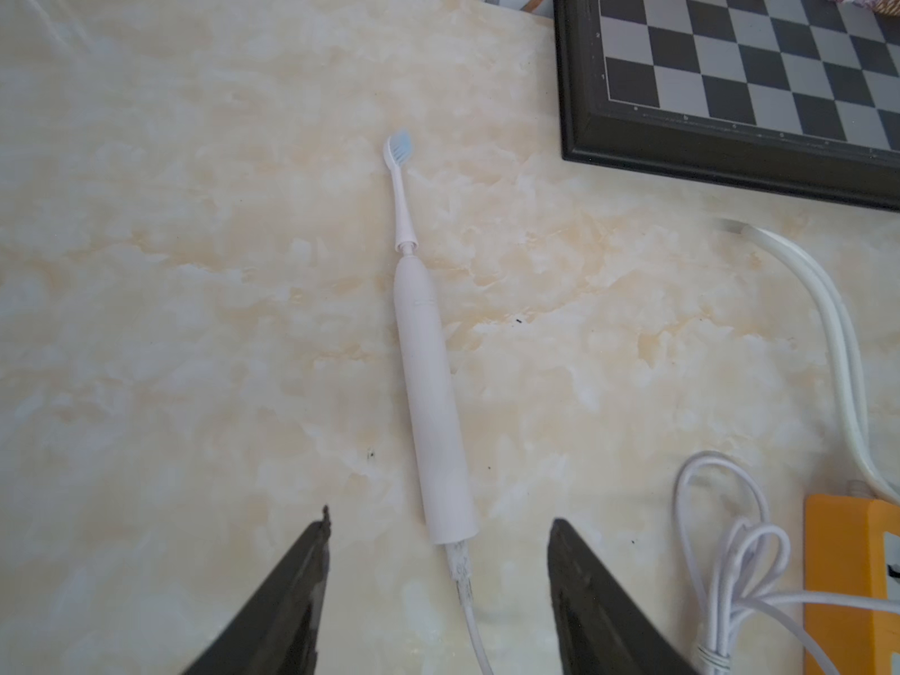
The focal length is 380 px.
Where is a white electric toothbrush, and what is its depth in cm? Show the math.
Location: (433, 411)
Edges: (409, 409), (454, 401)
Size in pixels = sqrt((454 - 409)**2 + (409 - 401)**2) = 46 px
True size ~ 2.3 cm
Distance from the camera = focal length * true size / size in pixels = 380 * 2.3 / 46 = 19.0 cm
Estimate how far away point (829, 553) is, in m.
0.201
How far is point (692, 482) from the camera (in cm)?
21.3
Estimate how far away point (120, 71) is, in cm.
23.8
